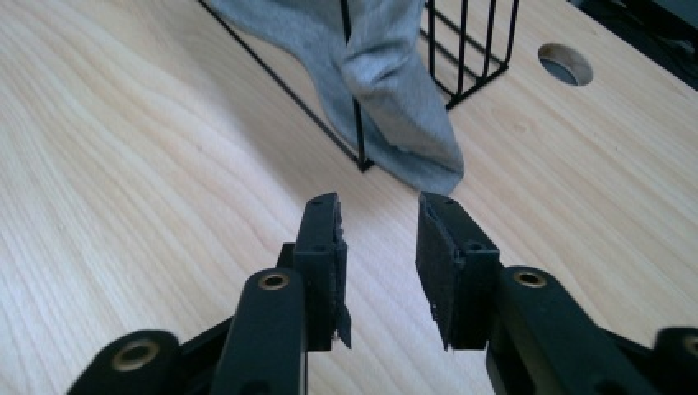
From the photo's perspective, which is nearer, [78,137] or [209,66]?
[78,137]

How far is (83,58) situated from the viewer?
8.50 inches

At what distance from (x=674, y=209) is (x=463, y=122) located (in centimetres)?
15.6

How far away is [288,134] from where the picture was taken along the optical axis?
0.216 meters

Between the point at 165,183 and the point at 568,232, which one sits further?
the point at 568,232

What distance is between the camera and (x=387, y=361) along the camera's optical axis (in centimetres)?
16.7

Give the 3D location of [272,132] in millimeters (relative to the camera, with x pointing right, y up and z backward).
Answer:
(-45, 39, -215)

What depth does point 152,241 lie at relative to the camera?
6.83 inches

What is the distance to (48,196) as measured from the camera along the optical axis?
6.88 inches

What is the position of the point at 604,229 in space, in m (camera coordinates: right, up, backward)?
(0.163, -0.021, -0.225)

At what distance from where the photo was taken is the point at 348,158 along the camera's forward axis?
0.216 meters

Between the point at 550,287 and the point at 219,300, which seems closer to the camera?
the point at 550,287

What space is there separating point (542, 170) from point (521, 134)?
0.030 meters

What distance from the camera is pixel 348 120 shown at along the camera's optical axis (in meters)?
0.222

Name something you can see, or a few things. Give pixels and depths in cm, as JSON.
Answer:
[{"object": "cloth", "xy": [395, 99], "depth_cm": 16.3}]

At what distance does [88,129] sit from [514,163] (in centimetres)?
25.7

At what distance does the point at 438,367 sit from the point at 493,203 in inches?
4.06

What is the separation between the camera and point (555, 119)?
26.5cm
